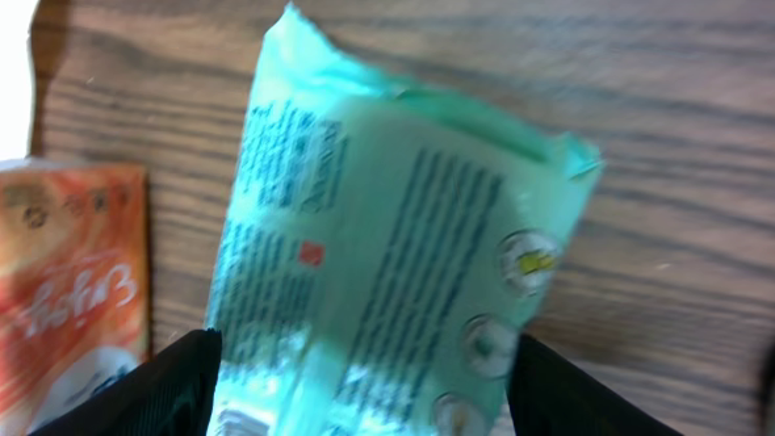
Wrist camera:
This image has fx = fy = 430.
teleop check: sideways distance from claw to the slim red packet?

Looks like 71 millimetres left.

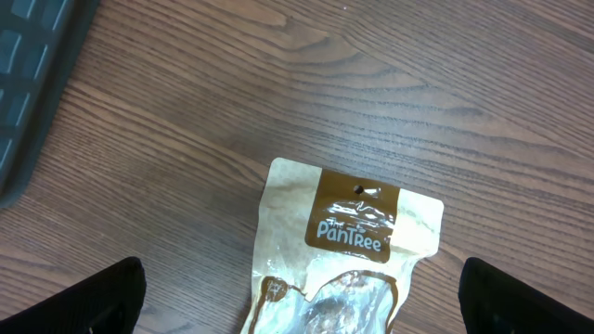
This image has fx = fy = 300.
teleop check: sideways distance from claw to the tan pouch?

Looks like 42 millimetres right.

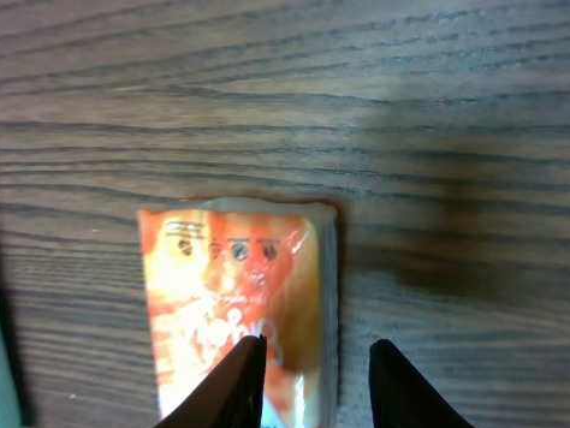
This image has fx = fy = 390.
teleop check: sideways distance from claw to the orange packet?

Looks like 20 millimetres left.

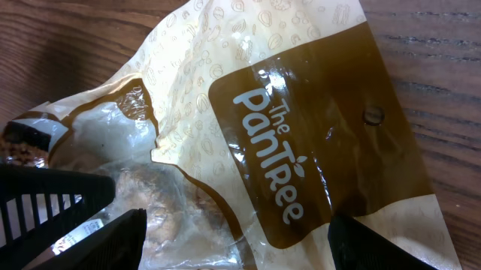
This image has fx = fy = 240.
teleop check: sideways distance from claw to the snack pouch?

Looks like 2 millimetres right.

